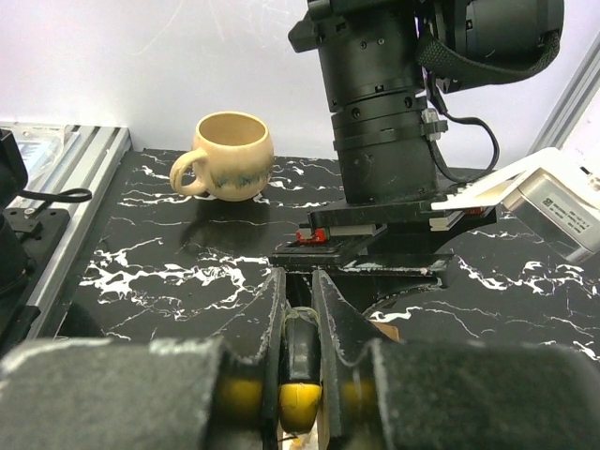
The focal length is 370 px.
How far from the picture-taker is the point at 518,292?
41.3cm

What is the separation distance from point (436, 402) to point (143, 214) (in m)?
0.456

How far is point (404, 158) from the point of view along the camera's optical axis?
0.649 feet

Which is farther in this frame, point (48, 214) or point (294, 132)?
point (294, 132)

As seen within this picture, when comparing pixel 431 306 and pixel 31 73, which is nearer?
pixel 431 306

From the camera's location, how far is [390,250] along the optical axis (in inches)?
8.37

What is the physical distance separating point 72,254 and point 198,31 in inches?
13.10

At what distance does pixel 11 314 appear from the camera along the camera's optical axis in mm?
313

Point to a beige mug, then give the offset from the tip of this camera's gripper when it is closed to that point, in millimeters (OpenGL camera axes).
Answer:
(227,154), offset (-83, 102, -257)

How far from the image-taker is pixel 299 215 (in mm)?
470

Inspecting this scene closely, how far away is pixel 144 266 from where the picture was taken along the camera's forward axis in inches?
14.95

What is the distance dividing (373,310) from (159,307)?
9.29 inches

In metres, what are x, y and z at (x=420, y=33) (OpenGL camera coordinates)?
(0.062, 0.104, -0.193)

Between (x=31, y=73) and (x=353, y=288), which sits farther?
(x=31, y=73)

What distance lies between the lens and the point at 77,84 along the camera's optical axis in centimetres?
53.1

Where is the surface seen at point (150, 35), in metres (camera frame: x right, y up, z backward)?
(-0.208, 0.264, -0.495)

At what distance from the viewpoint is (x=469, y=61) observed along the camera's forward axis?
184mm

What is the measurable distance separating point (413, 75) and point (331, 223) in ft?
0.302

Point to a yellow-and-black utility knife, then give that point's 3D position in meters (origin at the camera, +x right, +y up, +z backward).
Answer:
(302,361), at (0.000, -0.035, -0.096)
